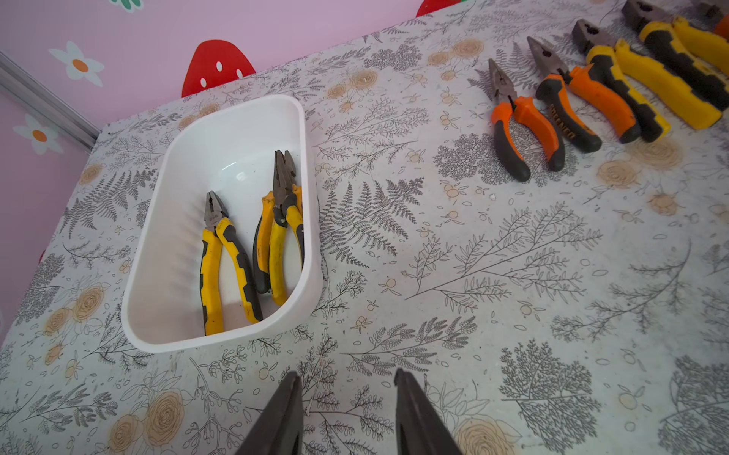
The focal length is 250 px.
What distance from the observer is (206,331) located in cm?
22.8

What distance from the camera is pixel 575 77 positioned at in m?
0.263

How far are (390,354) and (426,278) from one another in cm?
6.6

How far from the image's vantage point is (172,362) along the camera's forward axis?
24.5 centimetres

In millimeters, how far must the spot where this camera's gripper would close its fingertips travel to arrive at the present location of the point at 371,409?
120

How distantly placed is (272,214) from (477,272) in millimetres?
203

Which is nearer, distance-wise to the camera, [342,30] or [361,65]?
[361,65]

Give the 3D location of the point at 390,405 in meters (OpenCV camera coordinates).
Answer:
(0.025, 0.118, 0.189)

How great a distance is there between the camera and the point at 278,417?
7.0 centimetres

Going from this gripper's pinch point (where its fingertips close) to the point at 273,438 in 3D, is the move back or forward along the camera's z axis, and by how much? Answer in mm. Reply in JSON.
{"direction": "back", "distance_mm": 32}

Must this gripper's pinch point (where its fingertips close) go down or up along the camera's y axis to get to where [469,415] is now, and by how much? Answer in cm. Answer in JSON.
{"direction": "down", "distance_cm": 6.6}

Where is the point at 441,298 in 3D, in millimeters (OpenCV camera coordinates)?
(71, 49, 213)

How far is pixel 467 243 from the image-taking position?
0.227 metres

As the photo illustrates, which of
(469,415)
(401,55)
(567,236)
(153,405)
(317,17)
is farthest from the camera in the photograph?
(317,17)

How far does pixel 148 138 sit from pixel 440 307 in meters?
0.526

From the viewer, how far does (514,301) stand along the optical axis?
0.653ft

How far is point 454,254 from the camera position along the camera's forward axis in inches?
8.88

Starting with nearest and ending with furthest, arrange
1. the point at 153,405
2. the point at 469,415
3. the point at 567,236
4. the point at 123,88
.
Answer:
the point at 469,415 → the point at 567,236 → the point at 153,405 → the point at 123,88

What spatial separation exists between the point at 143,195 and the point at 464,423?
1.513 ft

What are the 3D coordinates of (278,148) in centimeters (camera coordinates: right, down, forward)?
(-9.9, -10.4, 32.5)

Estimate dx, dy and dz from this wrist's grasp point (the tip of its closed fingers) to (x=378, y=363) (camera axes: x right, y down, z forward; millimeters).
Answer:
(18, 44, 108)

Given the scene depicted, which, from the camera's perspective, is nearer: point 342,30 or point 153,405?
point 153,405

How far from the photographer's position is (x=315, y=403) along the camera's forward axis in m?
0.201

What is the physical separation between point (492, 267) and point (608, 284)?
0.255ft

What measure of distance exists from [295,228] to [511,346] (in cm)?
19.6

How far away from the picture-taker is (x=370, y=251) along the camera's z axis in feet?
0.806

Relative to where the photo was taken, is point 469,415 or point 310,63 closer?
point 469,415
